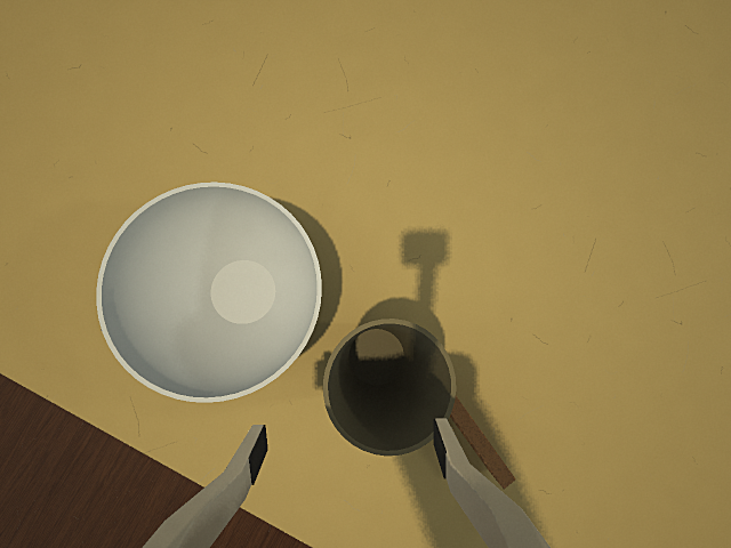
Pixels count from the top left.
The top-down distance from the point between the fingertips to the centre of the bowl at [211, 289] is 4.8 in.
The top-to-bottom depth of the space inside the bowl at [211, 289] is 2.6 in.
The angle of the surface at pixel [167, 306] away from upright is 41°.
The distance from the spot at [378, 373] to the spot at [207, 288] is 6.8 in.
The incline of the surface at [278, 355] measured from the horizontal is 62°.
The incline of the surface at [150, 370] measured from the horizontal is 79°.
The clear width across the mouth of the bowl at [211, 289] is 5.8 in.
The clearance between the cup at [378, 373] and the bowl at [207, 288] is 0.9 in.
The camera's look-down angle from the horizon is 85°.
